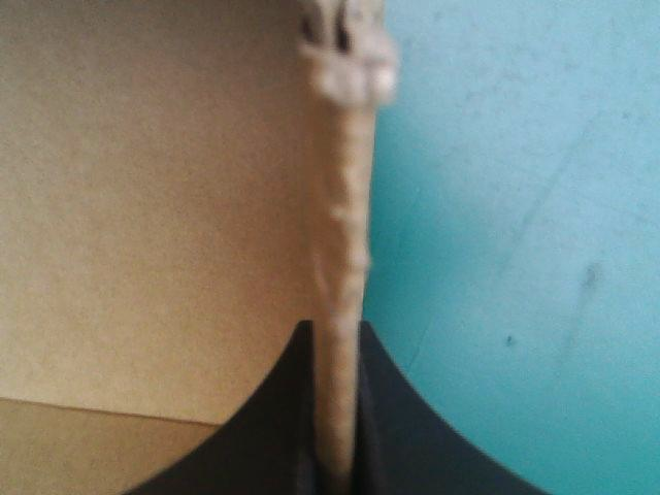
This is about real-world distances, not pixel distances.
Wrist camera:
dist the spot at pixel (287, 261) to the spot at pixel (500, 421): 10.6 cm
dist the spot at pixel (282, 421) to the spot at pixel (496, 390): 14.9 cm
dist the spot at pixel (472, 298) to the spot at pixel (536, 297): 2.3 cm
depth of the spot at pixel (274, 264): 20.0 cm
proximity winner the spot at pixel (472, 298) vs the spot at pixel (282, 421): the spot at pixel (282, 421)
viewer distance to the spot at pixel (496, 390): 20.2 cm
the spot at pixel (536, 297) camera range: 19.5 cm
